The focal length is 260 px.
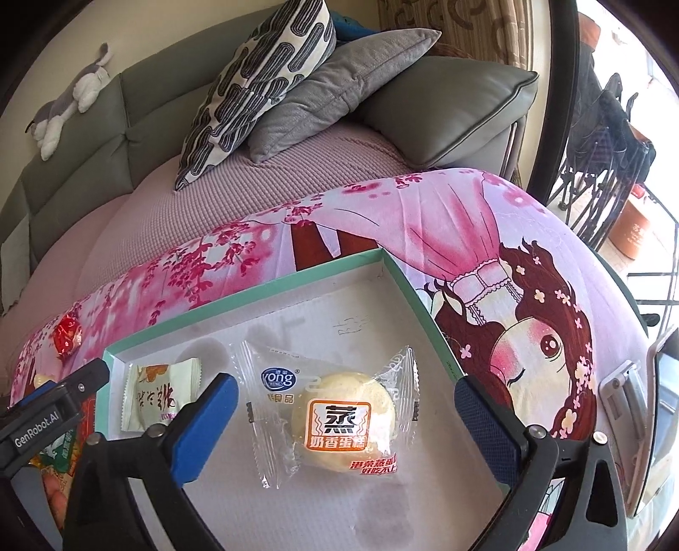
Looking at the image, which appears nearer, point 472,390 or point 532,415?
point 472,390

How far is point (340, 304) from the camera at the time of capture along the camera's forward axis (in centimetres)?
20.9

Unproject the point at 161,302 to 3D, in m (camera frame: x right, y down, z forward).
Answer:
(-0.202, 0.003, 0.238)

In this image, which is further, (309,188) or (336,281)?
(309,188)

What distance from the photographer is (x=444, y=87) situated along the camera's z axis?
0.289 metres

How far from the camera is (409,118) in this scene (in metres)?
0.336

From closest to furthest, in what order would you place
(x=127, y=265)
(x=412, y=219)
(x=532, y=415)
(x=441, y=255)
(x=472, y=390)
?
(x=472, y=390) → (x=532, y=415) → (x=441, y=255) → (x=412, y=219) → (x=127, y=265)

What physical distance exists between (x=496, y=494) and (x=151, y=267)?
42.1 cm

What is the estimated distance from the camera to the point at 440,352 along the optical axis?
15.5 cm

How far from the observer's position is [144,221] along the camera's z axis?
352mm

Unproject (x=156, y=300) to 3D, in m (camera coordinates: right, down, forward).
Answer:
(-0.213, 0.002, 0.241)

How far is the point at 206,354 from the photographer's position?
195mm

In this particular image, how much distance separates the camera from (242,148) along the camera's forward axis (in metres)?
0.409

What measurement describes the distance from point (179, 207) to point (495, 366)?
0.469 m

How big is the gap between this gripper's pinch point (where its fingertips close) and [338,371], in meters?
0.006

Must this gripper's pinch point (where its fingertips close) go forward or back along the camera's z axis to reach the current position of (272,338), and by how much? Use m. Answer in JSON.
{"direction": "forward", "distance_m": 0.069}

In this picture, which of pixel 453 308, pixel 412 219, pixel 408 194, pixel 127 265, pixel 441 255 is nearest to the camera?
pixel 453 308

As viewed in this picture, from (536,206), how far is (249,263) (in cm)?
36.0

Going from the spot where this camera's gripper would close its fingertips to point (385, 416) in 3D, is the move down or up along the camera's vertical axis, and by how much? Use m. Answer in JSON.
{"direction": "down", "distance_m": 0.020}

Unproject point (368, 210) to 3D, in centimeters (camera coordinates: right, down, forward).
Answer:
(2.6, -9.6, 27.3)

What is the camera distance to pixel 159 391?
0.155m

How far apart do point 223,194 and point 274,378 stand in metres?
0.335

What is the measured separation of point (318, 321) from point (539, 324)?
183 millimetres

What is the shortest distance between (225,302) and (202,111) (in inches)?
15.09

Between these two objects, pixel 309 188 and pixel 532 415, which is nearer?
pixel 532 415

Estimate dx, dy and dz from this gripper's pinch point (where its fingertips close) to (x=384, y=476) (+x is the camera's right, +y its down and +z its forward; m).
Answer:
(0.023, 0.070, 0.001)

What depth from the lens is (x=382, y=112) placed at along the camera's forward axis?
374mm
